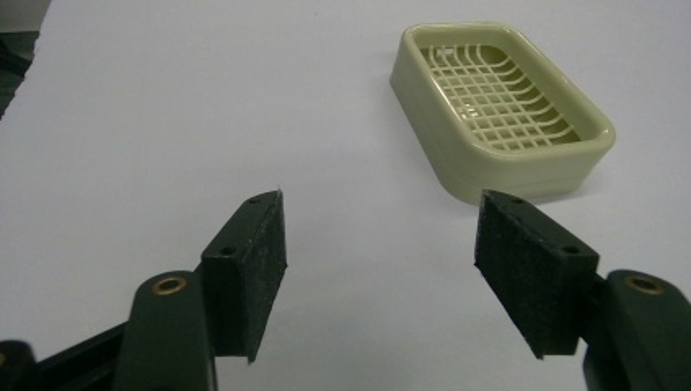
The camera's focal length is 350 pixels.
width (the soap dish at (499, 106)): 13.0 cm
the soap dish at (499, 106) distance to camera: 20.5 cm
